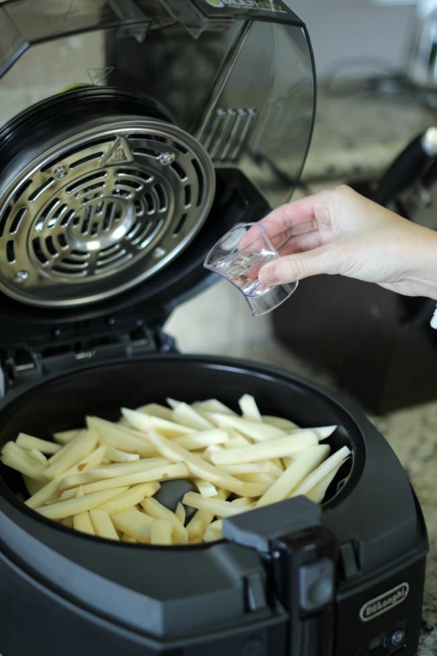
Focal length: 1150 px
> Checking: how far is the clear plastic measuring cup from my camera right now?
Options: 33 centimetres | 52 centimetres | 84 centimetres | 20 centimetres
84 centimetres
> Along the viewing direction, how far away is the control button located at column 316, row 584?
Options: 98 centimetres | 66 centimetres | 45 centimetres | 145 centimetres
66 centimetres
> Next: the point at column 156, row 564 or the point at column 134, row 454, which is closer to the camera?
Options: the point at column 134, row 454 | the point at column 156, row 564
the point at column 156, row 564
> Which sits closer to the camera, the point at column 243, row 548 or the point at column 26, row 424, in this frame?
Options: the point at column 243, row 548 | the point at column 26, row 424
the point at column 243, row 548
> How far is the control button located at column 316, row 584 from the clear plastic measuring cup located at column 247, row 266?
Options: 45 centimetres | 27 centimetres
27 centimetres
